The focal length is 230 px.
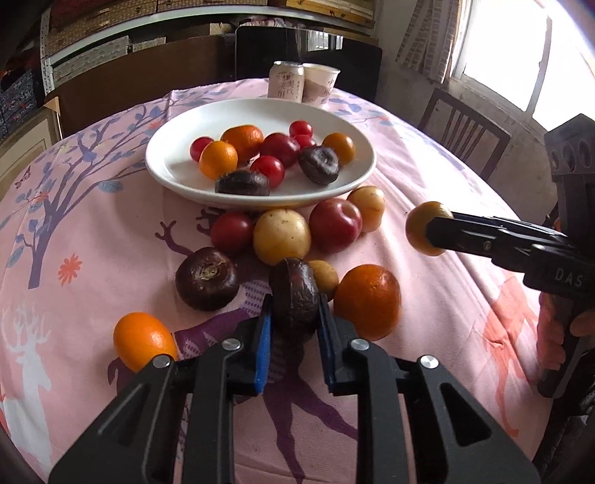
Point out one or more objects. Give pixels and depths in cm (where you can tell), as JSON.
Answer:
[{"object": "chair", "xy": [464, 134], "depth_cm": 61.2}, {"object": "drink can", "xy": [286, 86], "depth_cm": 32.8}, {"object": "paper cup", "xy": [320, 88], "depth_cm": 35.1}, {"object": "white plate", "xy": [174, 175]}, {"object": "plum", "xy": [335, 225], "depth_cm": 15.6}, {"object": "dark purple fruit", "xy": [296, 297], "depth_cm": 10.6}]

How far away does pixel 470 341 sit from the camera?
0.14m

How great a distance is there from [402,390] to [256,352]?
57 millimetres

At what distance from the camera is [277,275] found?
0.12 metres

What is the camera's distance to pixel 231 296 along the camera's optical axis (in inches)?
5.23

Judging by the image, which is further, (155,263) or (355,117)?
(355,117)

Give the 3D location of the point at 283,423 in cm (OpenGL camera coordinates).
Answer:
(-0.6, -10.1, -10.1)

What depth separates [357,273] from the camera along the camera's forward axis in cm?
12.5

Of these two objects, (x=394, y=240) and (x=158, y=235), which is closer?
(x=158, y=235)

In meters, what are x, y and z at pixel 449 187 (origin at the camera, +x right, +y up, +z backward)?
(0.227, 0.084, -0.271)

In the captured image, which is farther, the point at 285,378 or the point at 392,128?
the point at 392,128

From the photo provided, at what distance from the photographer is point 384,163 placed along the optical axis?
28.1 cm

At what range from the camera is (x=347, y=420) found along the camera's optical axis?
104 millimetres

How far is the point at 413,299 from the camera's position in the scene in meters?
0.16

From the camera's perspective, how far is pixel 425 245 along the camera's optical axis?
0.427 feet

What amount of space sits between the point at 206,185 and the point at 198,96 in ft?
1.11

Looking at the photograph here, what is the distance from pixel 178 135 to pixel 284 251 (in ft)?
0.70

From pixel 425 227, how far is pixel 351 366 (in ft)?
0.33
